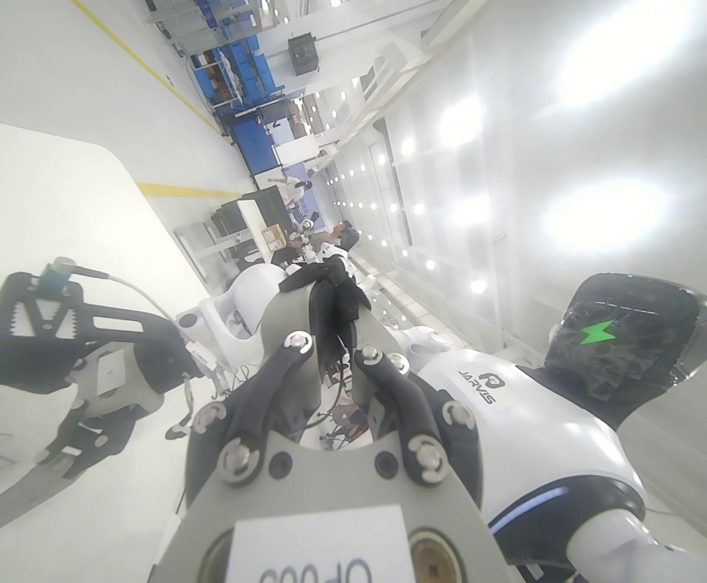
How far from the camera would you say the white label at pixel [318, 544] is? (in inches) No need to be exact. 2
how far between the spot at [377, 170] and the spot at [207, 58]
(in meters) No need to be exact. 4.04
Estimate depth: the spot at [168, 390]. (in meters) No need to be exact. 0.23
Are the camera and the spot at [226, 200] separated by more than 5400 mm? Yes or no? no
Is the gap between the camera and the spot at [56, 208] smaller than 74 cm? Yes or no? yes
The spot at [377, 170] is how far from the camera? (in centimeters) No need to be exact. 639
